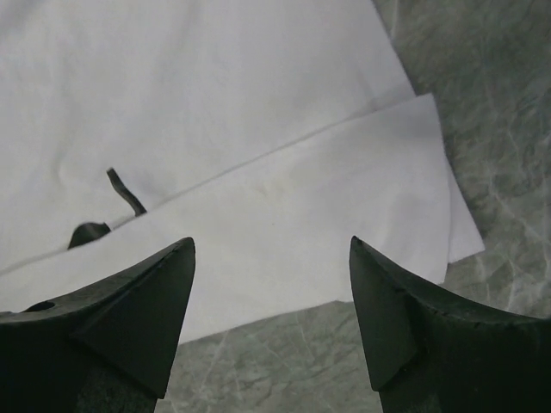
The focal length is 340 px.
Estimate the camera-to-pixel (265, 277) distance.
26 centimetres
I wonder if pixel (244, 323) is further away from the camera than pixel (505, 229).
yes
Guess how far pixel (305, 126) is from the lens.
22 centimetres
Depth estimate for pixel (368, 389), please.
28 centimetres
